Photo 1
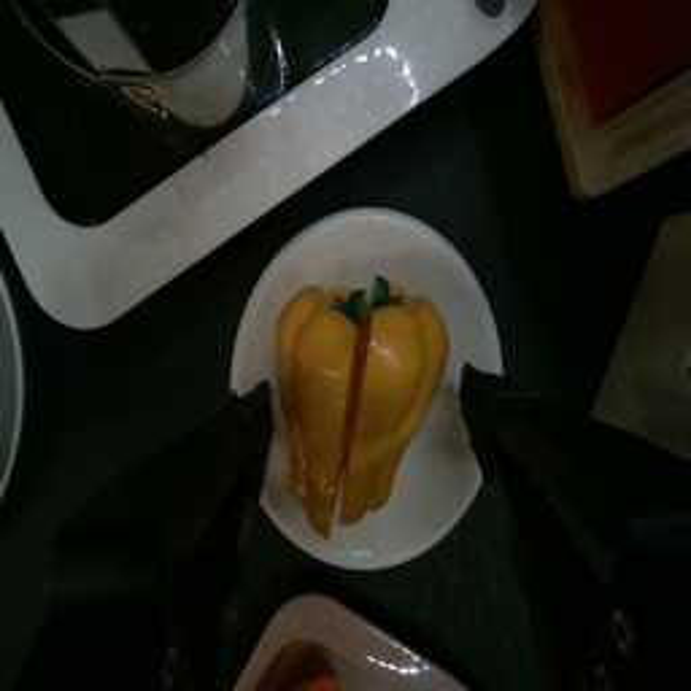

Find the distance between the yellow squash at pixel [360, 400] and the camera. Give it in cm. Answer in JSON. {"result_cm": 11.8}
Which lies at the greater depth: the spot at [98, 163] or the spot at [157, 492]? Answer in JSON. {"result": "spot at [98, 163]"}
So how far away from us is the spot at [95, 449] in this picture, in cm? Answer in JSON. {"result_cm": 15.8}
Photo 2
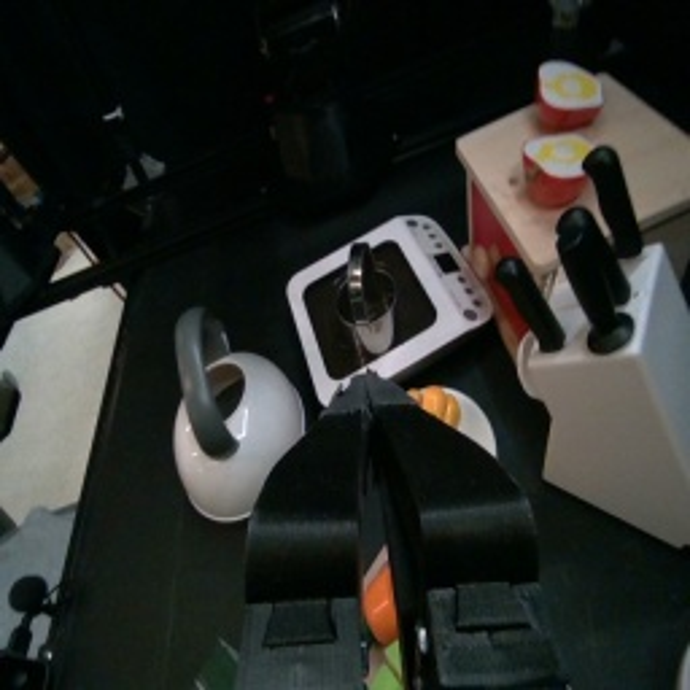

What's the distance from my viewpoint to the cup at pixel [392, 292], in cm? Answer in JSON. {"result_cm": 39.2}
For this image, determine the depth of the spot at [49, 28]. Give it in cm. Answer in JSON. {"result_cm": 58.9}
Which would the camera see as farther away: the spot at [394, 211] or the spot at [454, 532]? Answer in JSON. {"result": "spot at [394, 211]"}
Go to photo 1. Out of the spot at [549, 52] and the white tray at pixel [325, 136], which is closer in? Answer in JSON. {"result": "white tray at pixel [325, 136]"}
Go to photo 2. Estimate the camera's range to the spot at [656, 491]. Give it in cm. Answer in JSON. {"result_cm": 27.0}
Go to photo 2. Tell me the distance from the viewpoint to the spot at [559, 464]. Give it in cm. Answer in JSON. {"result_cm": 31.4}
